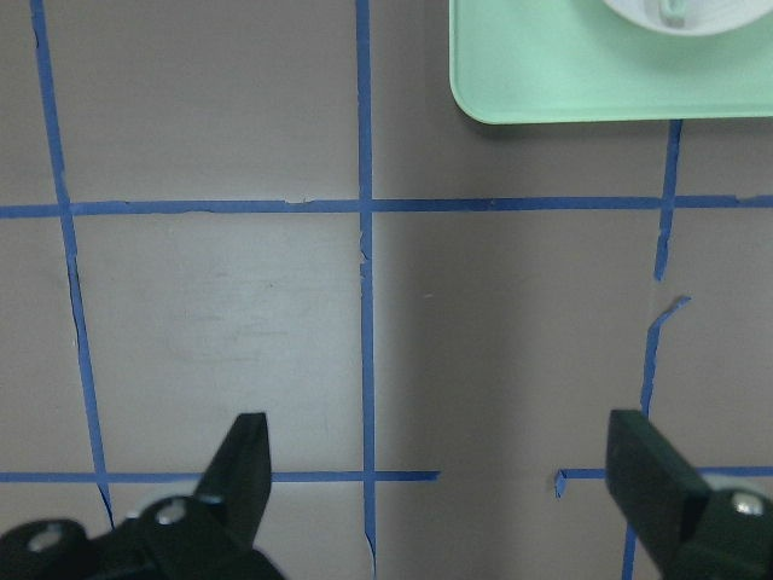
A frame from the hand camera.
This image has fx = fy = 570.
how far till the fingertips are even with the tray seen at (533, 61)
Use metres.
Approx. 0.301 metres.
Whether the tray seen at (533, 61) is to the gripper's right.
yes
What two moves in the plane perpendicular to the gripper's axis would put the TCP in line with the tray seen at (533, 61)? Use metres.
Right: 0.084 metres / up: 0.150 metres.
